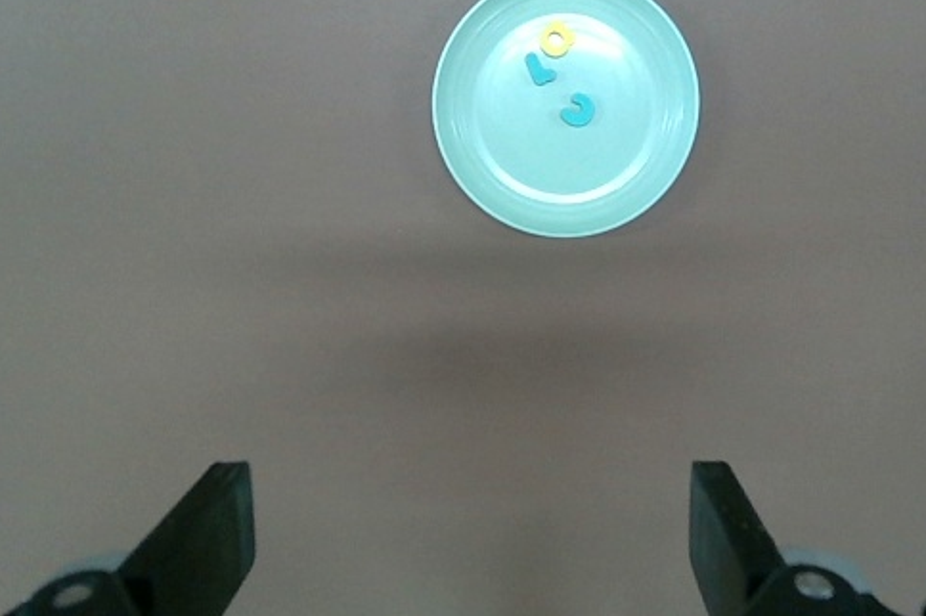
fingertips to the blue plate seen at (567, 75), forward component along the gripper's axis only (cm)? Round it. ~41 cm
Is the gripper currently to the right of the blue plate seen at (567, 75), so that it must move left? no
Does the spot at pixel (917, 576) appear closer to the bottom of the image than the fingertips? yes
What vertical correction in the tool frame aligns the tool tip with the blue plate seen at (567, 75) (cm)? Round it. up 12 cm
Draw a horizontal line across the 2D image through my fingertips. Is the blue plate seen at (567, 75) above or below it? above
